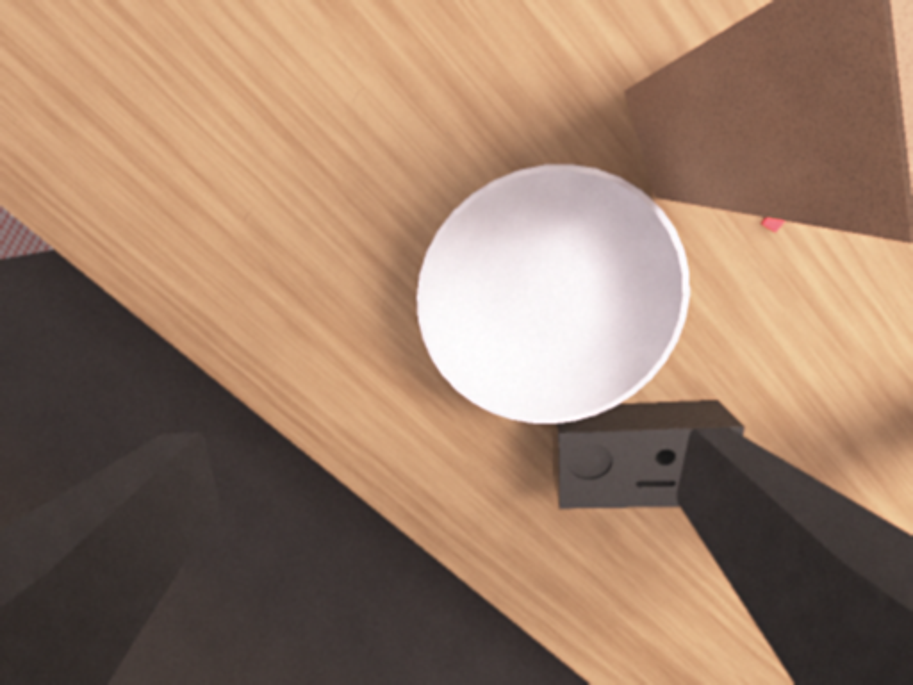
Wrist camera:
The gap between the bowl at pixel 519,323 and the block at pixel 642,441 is 1.1 cm.
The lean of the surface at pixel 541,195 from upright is 45°.
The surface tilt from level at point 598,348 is 35°.
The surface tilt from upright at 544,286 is 90°.
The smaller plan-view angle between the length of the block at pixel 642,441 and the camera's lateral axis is 5°.
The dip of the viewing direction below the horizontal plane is 68°.
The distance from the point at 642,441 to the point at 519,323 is 11.4 cm.
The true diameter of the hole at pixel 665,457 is 1.4 cm.
